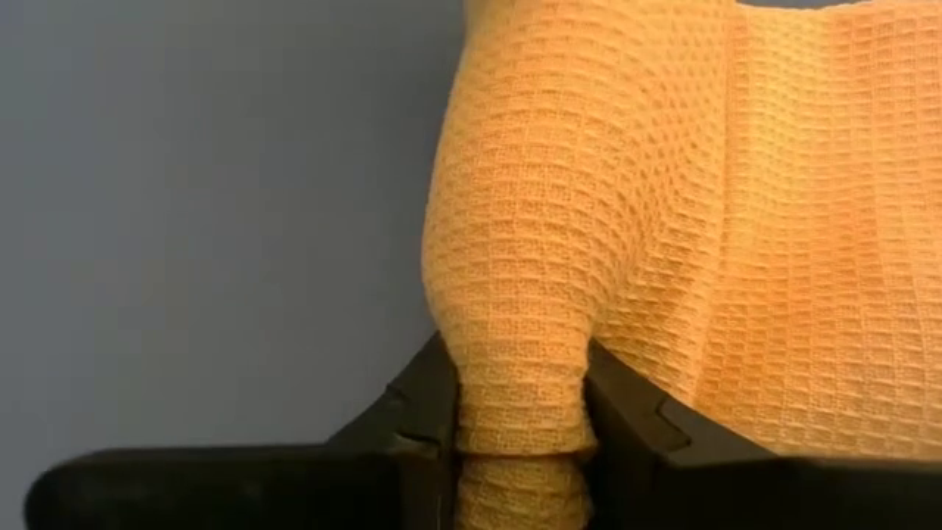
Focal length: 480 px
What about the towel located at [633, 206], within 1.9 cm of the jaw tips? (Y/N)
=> N.
